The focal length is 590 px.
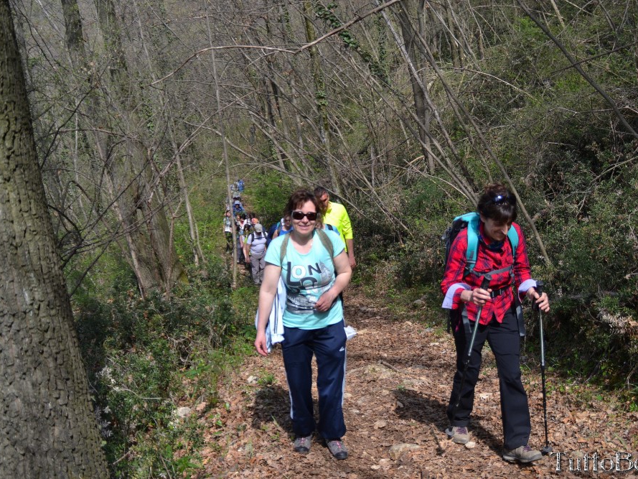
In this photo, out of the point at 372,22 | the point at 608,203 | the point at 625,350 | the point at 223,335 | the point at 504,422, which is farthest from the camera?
the point at 372,22

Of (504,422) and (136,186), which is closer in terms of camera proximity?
(504,422)

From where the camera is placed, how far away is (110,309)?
8.51 meters

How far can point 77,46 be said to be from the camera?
28.6ft

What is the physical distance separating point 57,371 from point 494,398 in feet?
12.8

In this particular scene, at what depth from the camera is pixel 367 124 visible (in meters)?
12.6

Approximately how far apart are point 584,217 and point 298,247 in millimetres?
4961

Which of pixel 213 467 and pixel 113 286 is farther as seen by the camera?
pixel 113 286

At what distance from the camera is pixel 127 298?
927 cm

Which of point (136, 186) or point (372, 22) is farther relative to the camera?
point (372, 22)

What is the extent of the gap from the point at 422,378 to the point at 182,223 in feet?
38.6

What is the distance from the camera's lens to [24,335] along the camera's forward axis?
12.0 feet

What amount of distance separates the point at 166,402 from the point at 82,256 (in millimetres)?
3888

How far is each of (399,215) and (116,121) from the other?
5527 millimetres

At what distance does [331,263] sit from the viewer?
14.3ft

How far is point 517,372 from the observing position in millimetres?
4174

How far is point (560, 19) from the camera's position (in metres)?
9.53

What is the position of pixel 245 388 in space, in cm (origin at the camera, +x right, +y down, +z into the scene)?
(-82, 165, 659)

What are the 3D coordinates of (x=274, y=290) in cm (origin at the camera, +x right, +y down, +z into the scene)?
(-32, 37, 430)

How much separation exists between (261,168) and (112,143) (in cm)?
706

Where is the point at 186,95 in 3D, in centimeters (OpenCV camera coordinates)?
(-286, -311, 1276)

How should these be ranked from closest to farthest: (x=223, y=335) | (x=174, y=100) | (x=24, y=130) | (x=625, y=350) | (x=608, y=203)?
(x=24, y=130) → (x=625, y=350) → (x=608, y=203) → (x=223, y=335) → (x=174, y=100)

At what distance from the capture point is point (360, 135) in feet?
44.3
